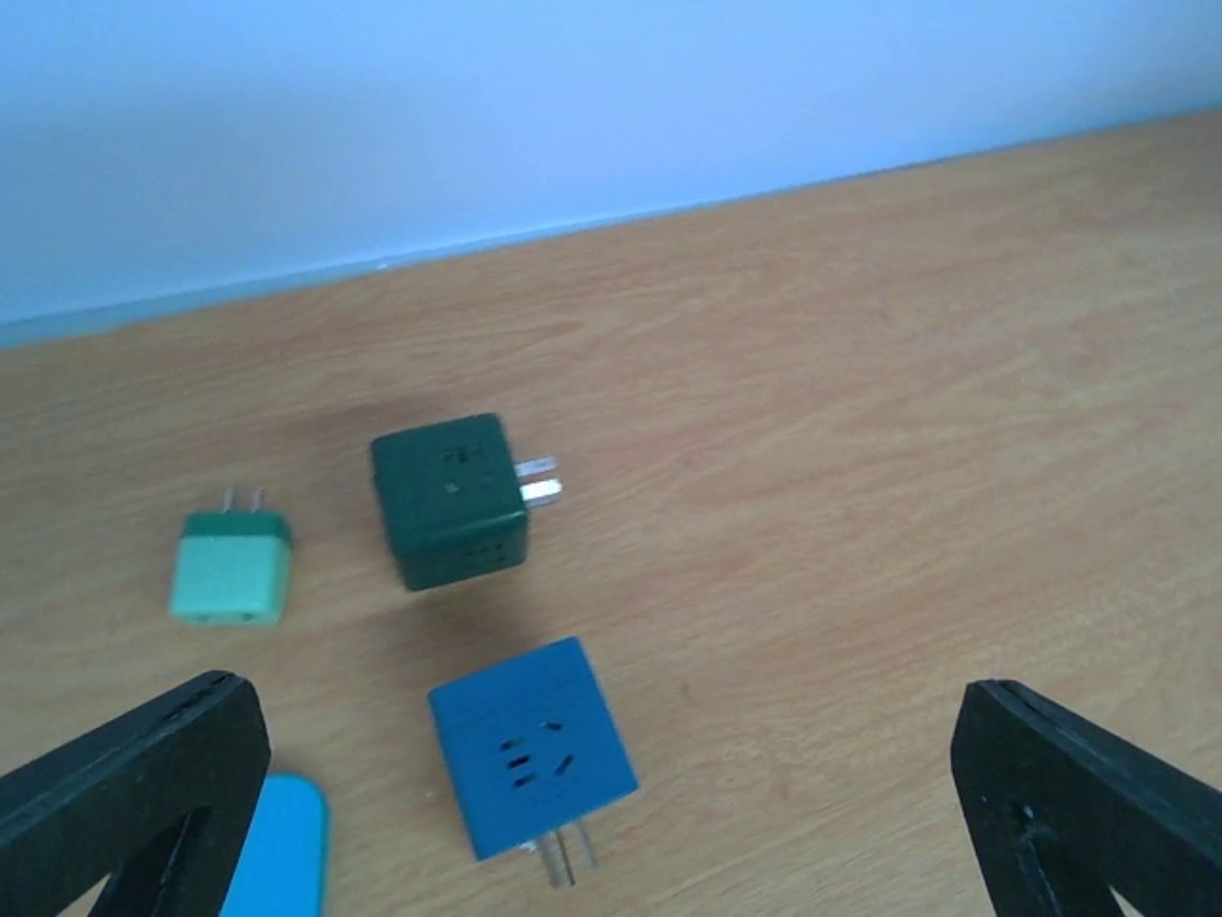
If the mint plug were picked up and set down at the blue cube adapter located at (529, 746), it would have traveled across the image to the right.
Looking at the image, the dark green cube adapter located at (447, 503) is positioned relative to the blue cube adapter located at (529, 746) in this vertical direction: up.
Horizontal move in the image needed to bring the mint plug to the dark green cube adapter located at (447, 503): right.
